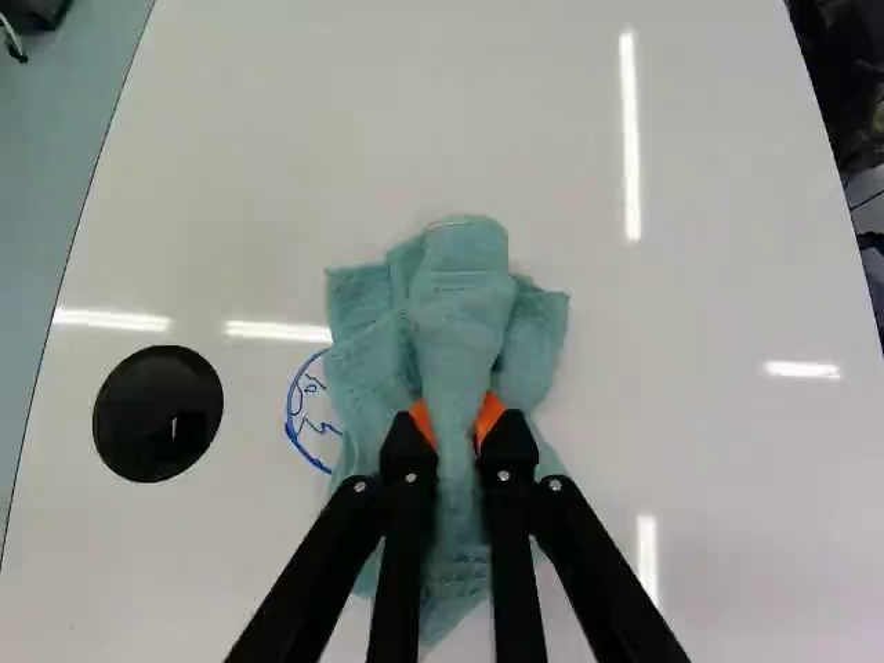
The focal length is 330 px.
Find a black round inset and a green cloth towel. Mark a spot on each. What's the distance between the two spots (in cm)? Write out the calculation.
Black round inset: at (158, 410), depth ≈ 21.2 cm
Green cloth towel: at (434, 323), depth ≈ 15.3 cm
Difference in the image plane ≈ 19.1 cm
Depth difference = 21.2 − 15.3 = 5.9 cm
Distance = √(difference in the image plane² + depth difference²) = √(19.1² + 5.9²) = 20.0 cm
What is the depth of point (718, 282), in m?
0.231
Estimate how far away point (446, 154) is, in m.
0.252
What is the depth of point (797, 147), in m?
0.257
